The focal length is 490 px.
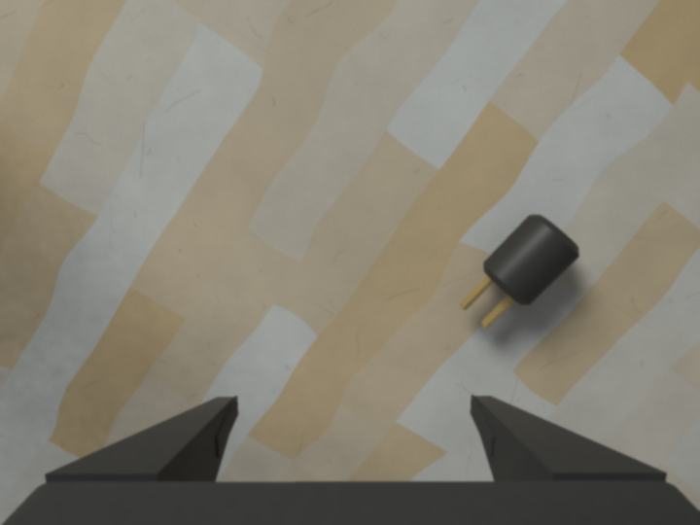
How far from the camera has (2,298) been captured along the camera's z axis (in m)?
0.228

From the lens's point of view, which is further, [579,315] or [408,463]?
[408,463]

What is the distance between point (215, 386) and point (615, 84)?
0.715 feet

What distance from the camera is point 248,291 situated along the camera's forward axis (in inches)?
8.76

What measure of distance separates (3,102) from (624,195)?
26.3 centimetres

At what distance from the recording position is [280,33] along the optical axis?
194 millimetres

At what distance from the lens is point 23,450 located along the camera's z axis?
0.249m

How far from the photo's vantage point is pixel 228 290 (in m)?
0.223

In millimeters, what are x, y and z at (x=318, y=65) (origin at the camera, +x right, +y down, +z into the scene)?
(-13, -79, 197)

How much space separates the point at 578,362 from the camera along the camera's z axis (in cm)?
22.5

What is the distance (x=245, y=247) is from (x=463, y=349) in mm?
109

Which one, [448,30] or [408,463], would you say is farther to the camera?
[408,463]

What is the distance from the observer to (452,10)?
19.0cm

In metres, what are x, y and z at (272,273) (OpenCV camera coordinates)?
(-0.035, 0.005, 0.220)

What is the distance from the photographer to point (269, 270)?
22.0cm

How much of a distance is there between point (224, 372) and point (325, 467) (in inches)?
2.74

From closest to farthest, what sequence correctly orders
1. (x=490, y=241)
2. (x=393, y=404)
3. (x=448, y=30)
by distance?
(x=448, y=30)
(x=490, y=241)
(x=393, y=404)
